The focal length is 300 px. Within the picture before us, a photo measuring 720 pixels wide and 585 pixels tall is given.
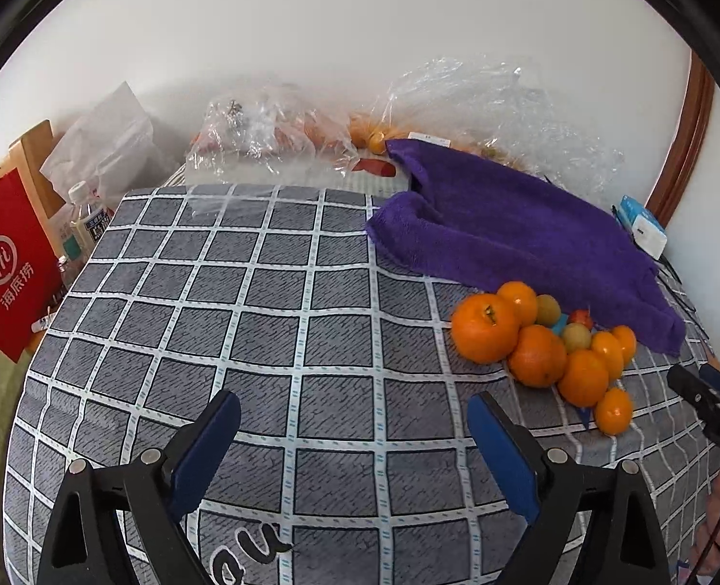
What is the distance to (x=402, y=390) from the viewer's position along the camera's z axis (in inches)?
5.84

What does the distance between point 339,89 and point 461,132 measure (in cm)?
20.0

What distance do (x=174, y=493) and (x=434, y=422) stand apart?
12.3 centimetres

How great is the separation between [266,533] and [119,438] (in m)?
0.090

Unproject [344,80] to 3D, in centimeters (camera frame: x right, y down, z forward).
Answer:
(-2.2, -33.4, 37.7)

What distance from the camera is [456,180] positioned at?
1.065 ft

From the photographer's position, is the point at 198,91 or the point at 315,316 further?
the point at 198,91

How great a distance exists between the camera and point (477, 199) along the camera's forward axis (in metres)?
0.308

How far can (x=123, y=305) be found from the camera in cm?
15.8

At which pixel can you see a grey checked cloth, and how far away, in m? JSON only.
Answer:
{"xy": [273, 324], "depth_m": 0.169}

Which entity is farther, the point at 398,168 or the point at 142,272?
the point at 398,168

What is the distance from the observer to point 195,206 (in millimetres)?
219

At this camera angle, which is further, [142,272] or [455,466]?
[142,272]

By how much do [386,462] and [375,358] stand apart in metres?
0.056

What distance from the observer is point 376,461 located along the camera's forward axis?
121 mm

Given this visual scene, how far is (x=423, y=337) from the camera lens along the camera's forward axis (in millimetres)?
176

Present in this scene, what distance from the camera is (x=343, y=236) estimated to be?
0.747ft

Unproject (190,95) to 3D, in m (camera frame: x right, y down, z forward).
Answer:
(-0.292, -0.353, 0.370)
